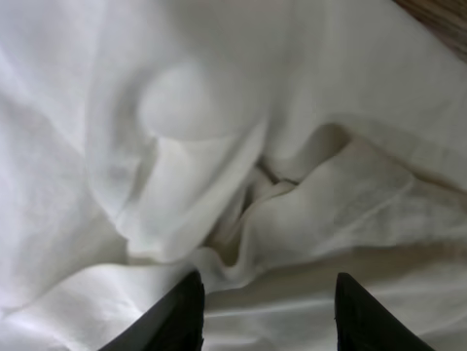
the white cloth @ (133, 97) L/R ... Left.
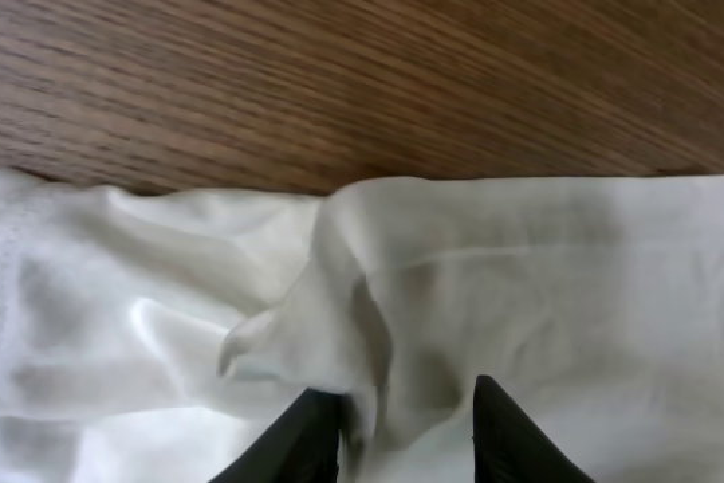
the white cloth @ (577, 287) L/R ... Right.
